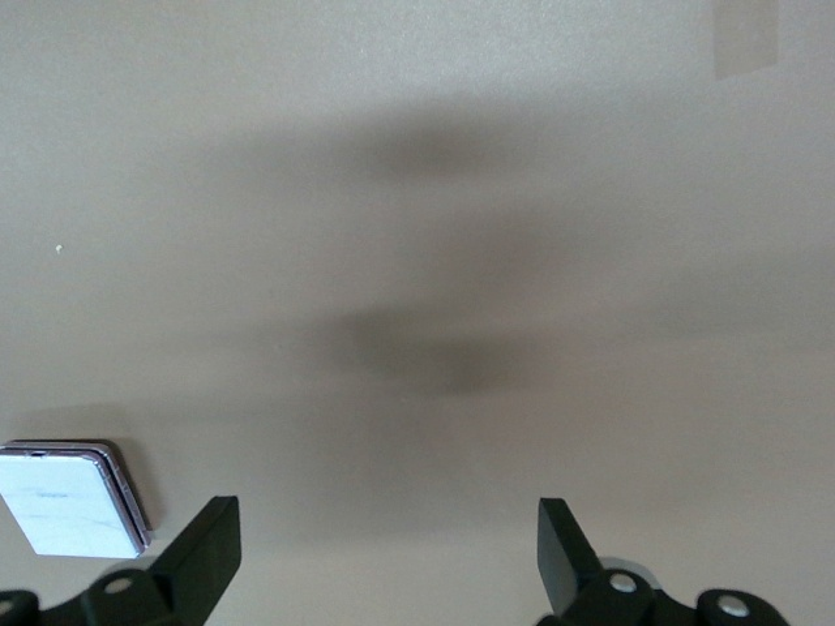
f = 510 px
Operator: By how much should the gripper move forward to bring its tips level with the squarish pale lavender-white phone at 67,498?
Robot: 13.8cm from the fingertips.
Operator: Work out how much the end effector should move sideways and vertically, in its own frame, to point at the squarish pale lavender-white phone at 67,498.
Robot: Move the gripper 20.7cm left and 6.1cm down.
